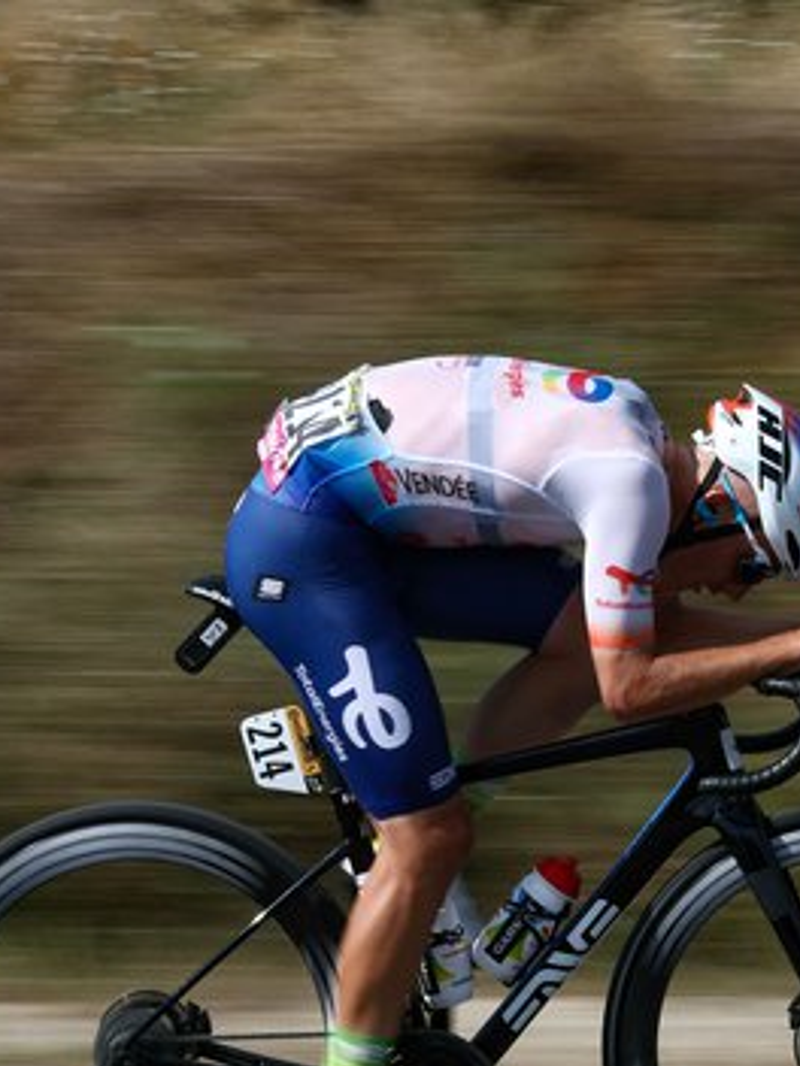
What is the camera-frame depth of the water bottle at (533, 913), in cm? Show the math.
Edge pixels: (573, 858), (486, 972)
Actual size across the line of sight ~ 24.5 cm
Apparent size = sqrt((573 - 486)**2 + (972 - 858)**2) = 143 px
Focal length ~ 5740 px
Depth = focal length * actual size / apparent size = 5740 * 24.5 / 143 = 983.4 cm
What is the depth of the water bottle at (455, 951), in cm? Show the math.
Edge pixels: (460, 877), (445, 1009)
Actual size across the line of sight ~ 22.6 cm
Apparent size = sqrt((460 - 445)**2 + (1009 - 877)**2) = 133 px
Depth = focal length * actual size / apparent size = 5740 * 22.6 / 133 = 975.4 cm
